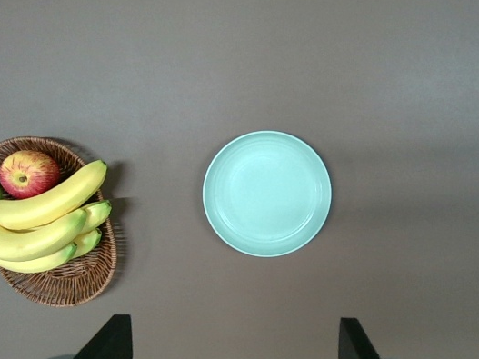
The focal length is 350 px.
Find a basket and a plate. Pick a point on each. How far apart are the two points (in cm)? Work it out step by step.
Basket: at (64, 287), depth ≈ 59.0 cm
Plate: at (266, 194), depth ≈ 56.4 cm
Offset in the image plane ≈ 37.4 cm
Depth offset = 59.0 − 56.4 = 2.6 cm
Total distance = √(offset in the image plane² + depth offset²) = √(37.4² + 2.6²) = 37.5 cm
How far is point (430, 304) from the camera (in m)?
0.607
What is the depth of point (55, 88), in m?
0.537
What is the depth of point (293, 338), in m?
0.623
